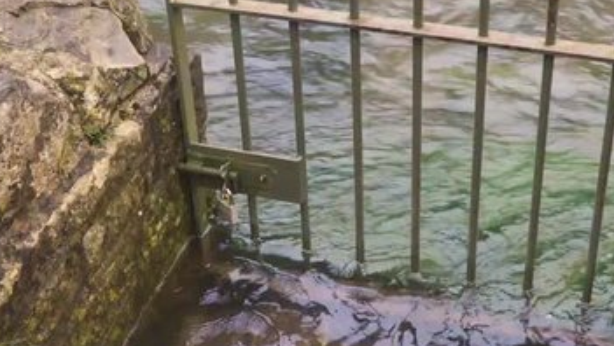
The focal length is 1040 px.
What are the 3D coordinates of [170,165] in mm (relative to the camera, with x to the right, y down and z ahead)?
(-532, -31, 4098)

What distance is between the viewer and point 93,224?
11.8 feet

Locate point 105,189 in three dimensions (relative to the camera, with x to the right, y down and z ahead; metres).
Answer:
(-0.69, 0.06, 3.63)

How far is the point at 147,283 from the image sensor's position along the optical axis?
405 centimetres

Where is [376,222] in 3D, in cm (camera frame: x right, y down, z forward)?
(33, 23, 482)

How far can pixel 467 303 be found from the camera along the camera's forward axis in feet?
13.7

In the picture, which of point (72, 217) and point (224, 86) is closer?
point (72, 217)

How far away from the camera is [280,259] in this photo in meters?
4.43

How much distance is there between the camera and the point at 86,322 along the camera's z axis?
3613 mm

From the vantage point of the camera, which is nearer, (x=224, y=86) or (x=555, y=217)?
(x=555, y=217)

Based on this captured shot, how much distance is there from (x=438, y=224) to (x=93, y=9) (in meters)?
1.88

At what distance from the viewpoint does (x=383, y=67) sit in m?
6.36

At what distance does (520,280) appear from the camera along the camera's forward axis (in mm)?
4334

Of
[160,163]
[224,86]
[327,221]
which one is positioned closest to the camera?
[160,163]

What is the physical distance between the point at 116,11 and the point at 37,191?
35.2 inches

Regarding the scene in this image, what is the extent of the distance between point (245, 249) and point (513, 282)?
1.14 m

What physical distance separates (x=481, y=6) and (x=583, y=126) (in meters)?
2.55

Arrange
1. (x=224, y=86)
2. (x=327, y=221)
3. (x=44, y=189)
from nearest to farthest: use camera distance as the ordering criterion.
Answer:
(x=44, y=189), (x=327, y=221), (x=224, y=86)

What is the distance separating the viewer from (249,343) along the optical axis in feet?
13.1

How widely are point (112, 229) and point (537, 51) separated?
160 cm

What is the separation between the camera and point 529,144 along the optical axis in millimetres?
5488

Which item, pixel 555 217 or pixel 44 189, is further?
pixel 555 217

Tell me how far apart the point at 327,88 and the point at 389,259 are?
75.8 inches
